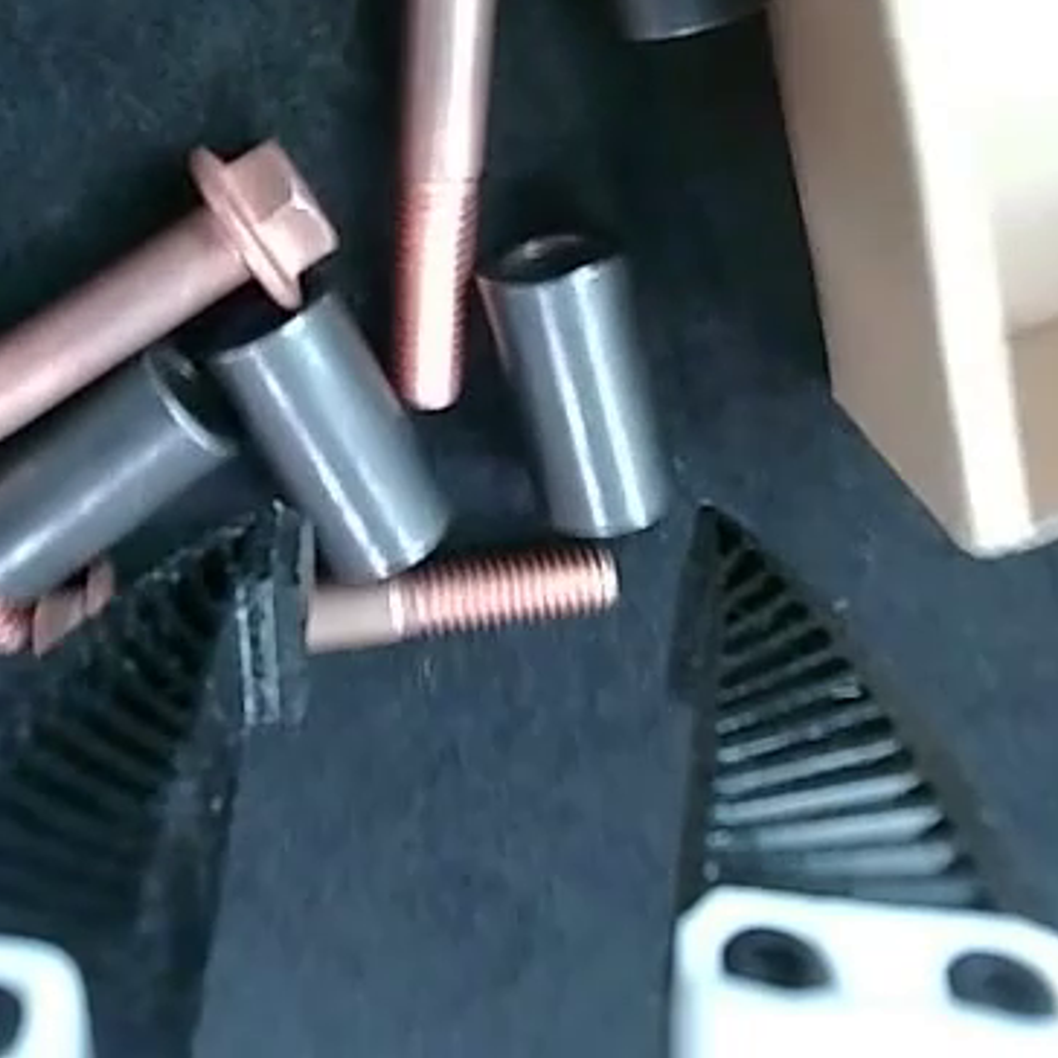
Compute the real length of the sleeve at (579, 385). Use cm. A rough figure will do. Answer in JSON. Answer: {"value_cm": 4}
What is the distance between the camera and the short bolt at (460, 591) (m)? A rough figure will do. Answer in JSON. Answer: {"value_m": 0.18}
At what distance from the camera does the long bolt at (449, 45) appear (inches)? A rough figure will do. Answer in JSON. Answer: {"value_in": 6}
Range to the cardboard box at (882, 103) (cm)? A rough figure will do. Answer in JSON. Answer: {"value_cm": 13}
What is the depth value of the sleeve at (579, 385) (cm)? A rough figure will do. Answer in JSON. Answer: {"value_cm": 17}
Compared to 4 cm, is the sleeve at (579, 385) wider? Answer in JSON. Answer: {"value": false}
